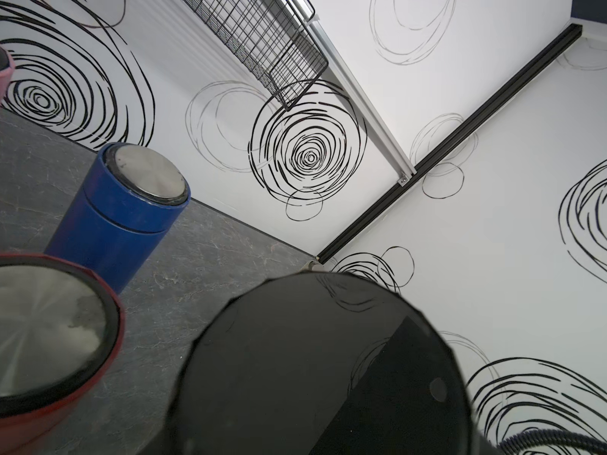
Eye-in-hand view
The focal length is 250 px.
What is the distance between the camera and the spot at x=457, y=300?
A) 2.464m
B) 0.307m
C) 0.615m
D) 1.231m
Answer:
C)
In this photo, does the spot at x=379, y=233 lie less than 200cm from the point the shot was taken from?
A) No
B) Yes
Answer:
B)
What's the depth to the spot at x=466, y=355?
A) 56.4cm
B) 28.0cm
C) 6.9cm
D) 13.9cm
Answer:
A)
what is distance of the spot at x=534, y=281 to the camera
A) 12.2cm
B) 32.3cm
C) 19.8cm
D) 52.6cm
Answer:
D)
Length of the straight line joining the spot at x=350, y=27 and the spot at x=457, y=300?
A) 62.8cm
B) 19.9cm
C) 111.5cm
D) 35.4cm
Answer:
A)
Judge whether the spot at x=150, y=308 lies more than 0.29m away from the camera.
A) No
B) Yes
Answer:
B)
